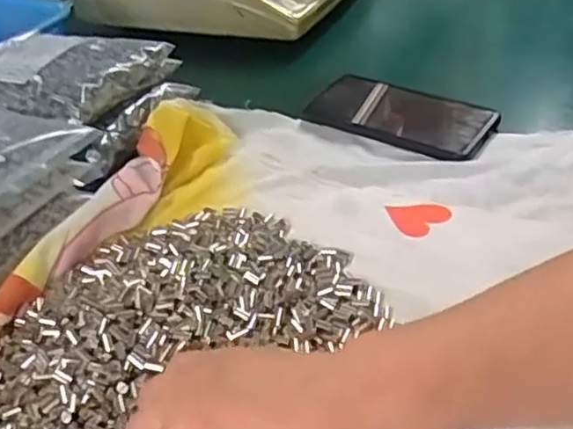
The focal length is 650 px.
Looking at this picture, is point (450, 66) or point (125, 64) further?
point (450, 66)

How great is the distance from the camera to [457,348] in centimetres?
28.2

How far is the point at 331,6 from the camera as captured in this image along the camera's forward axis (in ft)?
2.54

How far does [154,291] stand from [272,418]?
0.537 feet

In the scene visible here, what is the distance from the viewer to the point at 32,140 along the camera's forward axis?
449 mm

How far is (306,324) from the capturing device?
0.40 metres

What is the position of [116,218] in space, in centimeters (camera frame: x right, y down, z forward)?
(-12.5, 0.3, 48.4)

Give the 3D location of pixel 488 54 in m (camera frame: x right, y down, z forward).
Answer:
(0.237, -0.187, 0.760)

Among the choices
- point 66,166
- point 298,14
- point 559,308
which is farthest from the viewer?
point 298,14

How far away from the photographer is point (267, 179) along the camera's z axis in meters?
0.53

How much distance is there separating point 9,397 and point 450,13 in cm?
68.3

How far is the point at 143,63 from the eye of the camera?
1.817 ft

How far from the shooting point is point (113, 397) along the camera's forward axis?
14.29 inches

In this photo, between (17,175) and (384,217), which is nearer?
(17,175)

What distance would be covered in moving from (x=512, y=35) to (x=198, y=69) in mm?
377

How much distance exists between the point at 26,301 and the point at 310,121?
0.958ft

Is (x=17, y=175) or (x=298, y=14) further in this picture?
(x=298, y=14)

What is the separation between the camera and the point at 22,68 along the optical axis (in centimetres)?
53.2

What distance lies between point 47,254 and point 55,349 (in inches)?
3.41

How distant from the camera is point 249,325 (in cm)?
39.7

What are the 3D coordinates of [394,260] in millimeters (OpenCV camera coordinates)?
(73, 31, 444)

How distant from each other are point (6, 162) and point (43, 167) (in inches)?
1.02

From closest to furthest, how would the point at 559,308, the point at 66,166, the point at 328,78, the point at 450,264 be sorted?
the point at 559,308 → the point at 450,264 → the point at 66,166 → the point at 328,78
